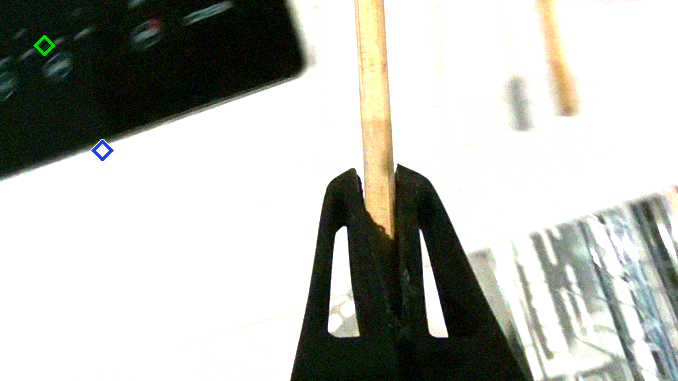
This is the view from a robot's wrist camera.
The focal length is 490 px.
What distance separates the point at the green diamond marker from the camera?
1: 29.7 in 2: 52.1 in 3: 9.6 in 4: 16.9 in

3

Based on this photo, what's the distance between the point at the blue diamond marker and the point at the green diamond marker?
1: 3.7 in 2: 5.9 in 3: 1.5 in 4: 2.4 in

4

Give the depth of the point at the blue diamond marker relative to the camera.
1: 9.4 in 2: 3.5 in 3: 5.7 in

1

